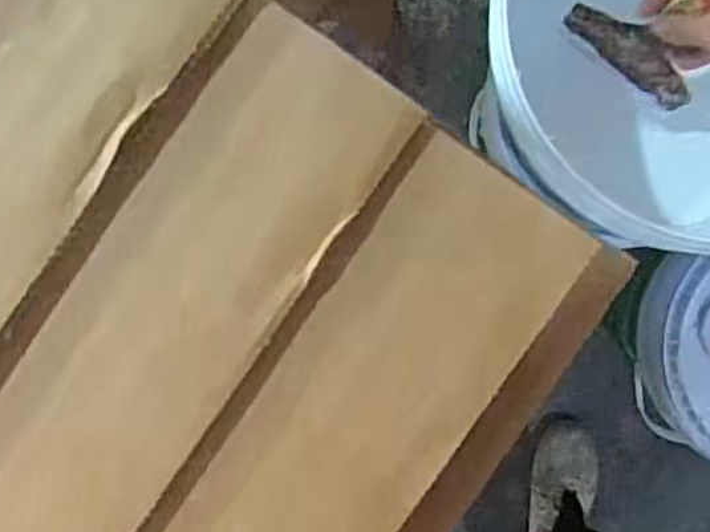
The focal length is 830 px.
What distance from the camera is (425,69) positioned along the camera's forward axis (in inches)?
51.76

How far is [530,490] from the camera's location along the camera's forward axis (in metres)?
1.246

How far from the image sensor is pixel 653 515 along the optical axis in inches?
49.47

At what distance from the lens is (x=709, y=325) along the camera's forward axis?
828mm

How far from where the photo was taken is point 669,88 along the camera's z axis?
65.5cm

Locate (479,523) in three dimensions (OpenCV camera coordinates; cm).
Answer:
(19.9, 40.2, 127.2)

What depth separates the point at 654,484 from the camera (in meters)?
1.250

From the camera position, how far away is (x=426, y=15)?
1.300 metres

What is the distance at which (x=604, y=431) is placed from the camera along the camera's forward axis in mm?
1296

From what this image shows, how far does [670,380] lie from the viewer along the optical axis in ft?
2.795
